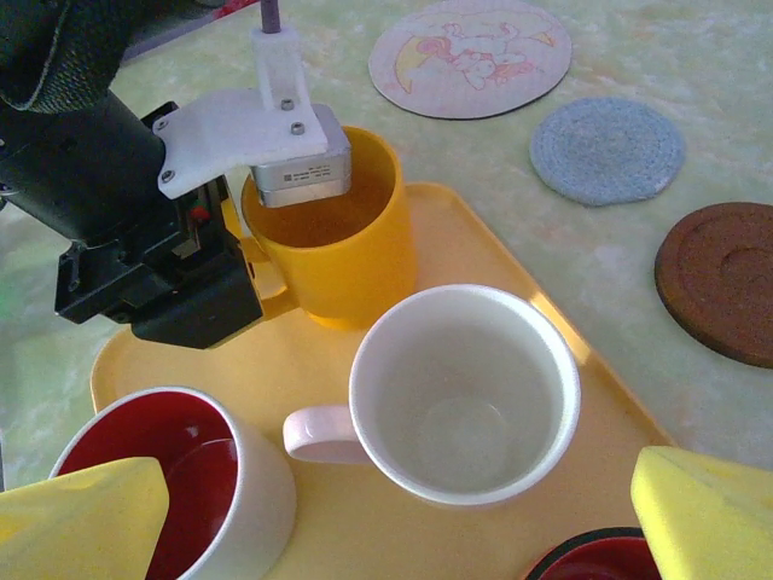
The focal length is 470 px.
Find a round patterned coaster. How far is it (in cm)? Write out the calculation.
Position in the image: (463, 59)
Endpoints: (370, 59), (570, 59)
Apparent span = 570 - 370 = 200 px
True span ≈ 18.0 cm
Distance from the camera = focal length * true span / apparent span = 470 * 18.0 / 200 = 42.3 cm
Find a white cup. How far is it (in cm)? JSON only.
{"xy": [463, 410], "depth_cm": 25.7}
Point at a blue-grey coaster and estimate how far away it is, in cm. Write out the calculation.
Position in the image: (605, 151)
Endpoints: (530, 152), (685, 152)
Apparent span = 685 - 530 = 155 px
True span ≈ 10.7 cm
Distance from the camera = focal length * true span / apparent span = 470 * 10.7 / 155 = 32.4 cm
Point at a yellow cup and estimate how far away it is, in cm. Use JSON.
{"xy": [342, 250], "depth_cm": 21.3}
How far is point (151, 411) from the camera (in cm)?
21.6
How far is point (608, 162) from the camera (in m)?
0.335
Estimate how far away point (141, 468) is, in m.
0.087
